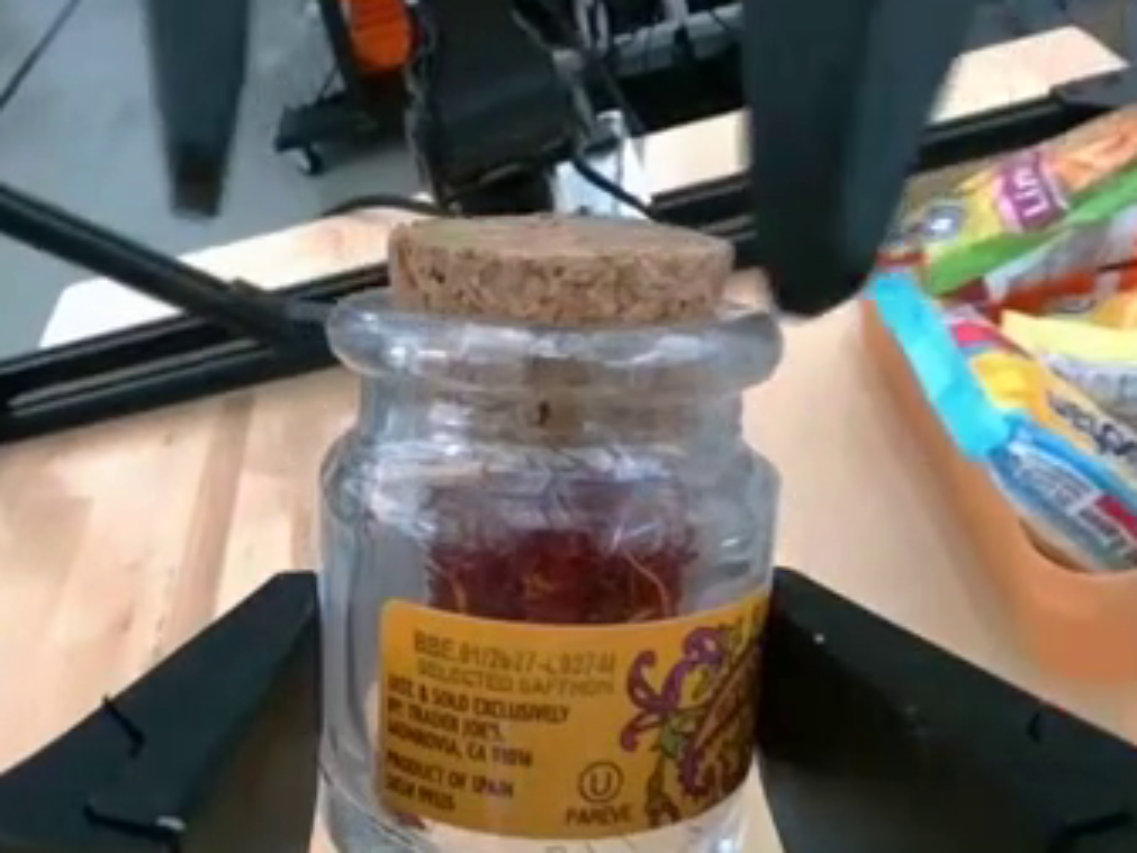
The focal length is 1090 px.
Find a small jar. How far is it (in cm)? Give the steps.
Position in the image: (548, 490)
Edges: (321, 609), (760, 622)
Size in pixels = √((760 − 321)² + (622 − 609)²) = 439 px
Actual size ≈ 3.7 cm
Distance from the camera = focal length × actual size / size in pixels = 1090 × 3.7 / 439 = 9.2 cm
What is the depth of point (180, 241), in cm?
271.3
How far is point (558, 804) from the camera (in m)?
0.086
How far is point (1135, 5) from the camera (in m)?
2.304
